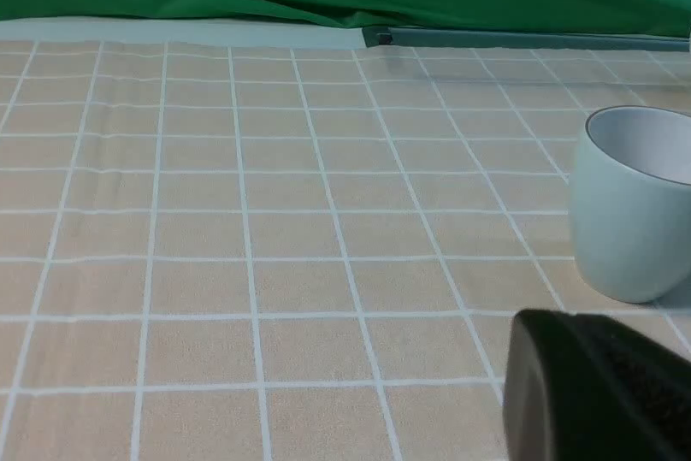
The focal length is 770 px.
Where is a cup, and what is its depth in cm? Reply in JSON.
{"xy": [662, 181], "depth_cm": 31.2}
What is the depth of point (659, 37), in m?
0.660
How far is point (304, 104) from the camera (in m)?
0.512
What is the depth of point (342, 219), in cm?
40.5
